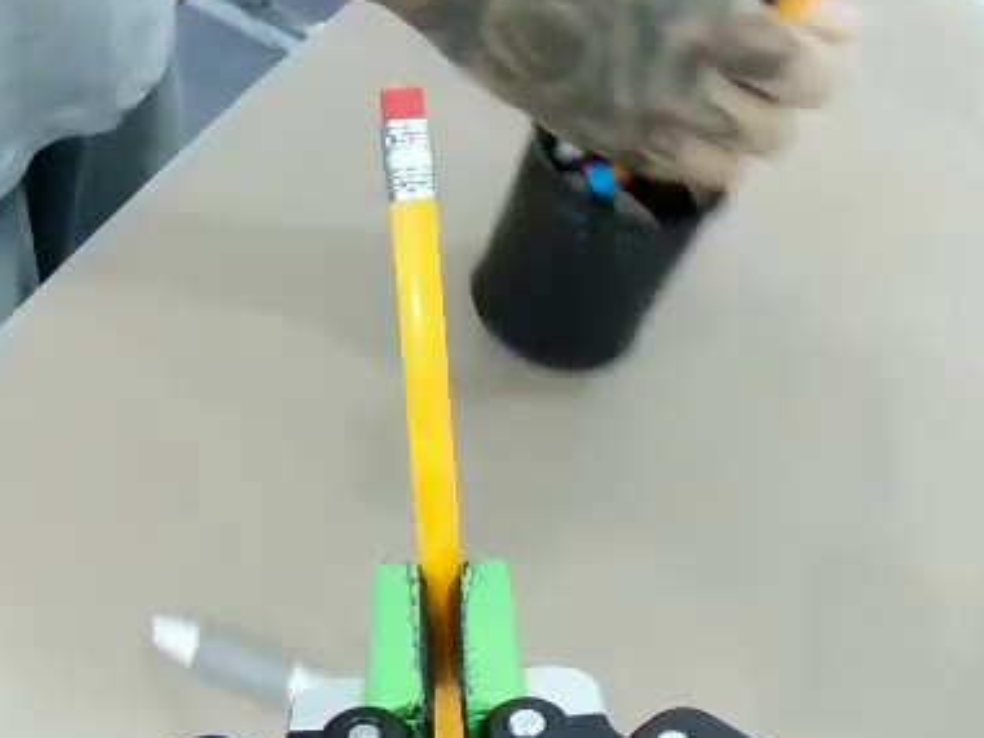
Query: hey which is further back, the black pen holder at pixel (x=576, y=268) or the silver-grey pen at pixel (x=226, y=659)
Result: black pen holder
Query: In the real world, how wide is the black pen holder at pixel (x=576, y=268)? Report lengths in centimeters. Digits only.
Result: 7.2
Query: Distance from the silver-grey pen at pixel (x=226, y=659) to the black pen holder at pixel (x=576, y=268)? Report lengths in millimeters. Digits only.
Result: 191
